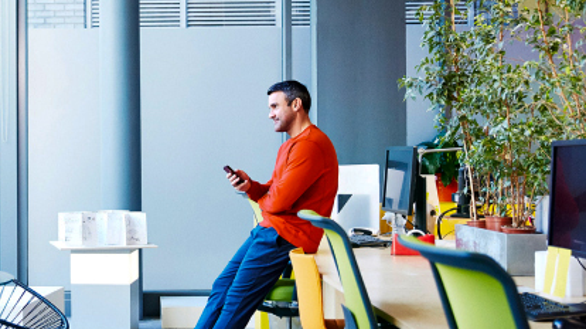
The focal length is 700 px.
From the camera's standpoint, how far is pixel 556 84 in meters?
2.79

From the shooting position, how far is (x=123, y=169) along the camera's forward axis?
5.71m

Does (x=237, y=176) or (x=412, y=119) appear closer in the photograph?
(x=237, y=176)

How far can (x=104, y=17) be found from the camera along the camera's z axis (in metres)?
5.74

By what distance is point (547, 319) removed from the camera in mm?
2133

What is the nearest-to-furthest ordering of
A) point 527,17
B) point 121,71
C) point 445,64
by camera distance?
point 527,17 → point 445,64 → point 121,71

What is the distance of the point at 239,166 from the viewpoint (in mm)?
6431

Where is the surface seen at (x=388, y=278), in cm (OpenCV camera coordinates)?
(39, 47, 295)

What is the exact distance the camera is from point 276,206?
3757 mm

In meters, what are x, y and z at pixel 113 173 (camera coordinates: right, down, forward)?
(-1.47, 0.07, 5.69)

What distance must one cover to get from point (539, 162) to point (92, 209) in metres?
4.23

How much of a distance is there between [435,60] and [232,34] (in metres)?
3.10

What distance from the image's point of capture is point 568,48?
3.03m

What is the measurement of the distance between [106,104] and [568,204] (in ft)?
13.5

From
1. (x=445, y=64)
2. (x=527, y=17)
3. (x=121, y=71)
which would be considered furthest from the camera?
(x=121, y=71)

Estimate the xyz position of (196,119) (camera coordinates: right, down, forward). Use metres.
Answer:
(-0.88, -0.40, 6.35)

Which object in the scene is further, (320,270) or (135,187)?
(135,187)

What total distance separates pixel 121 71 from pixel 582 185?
164 inches

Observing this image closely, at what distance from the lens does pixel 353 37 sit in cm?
622

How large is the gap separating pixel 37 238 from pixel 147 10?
2297mm

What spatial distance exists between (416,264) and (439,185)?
2.21 meters

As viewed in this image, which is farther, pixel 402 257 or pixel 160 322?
pixel 160 322

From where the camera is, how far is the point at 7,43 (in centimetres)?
593
